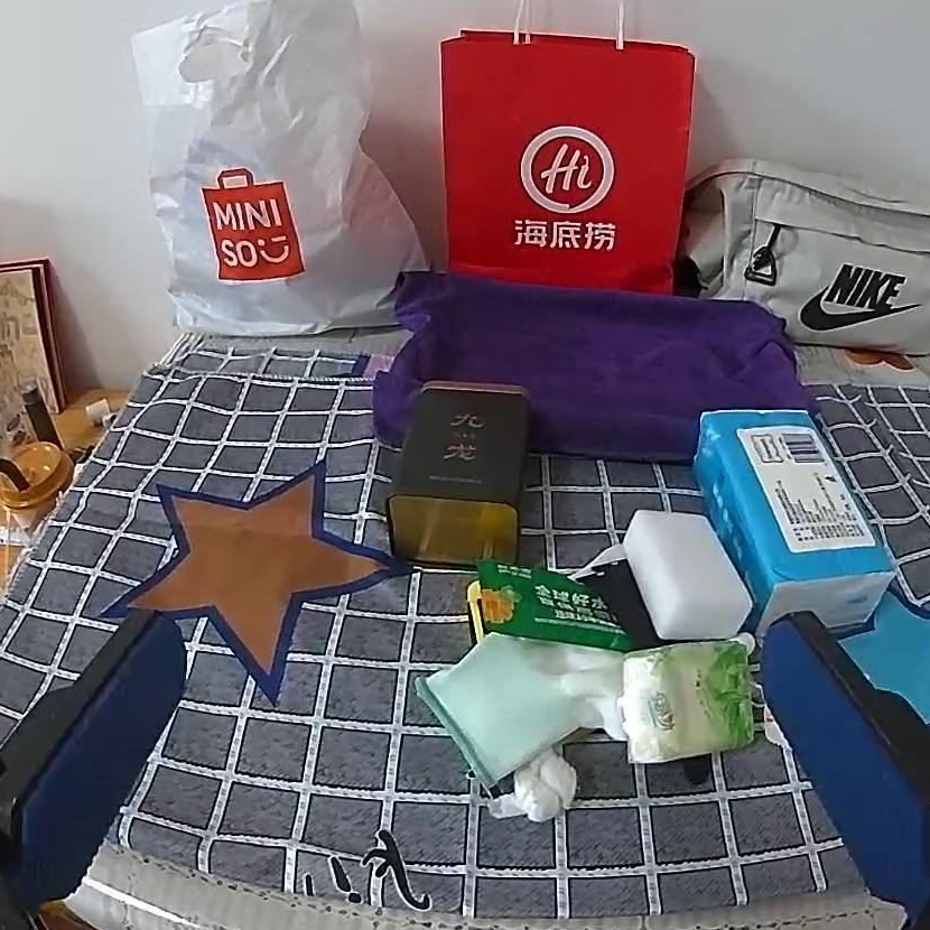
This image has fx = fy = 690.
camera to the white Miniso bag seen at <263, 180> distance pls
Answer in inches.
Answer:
20.6
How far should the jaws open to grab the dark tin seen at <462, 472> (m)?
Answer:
0.077
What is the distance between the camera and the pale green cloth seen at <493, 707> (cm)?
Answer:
31.5
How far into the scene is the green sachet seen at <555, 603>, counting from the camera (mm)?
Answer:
354
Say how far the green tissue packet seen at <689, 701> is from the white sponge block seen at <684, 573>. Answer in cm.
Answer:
7.7
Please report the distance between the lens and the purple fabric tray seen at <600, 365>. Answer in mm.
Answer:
609
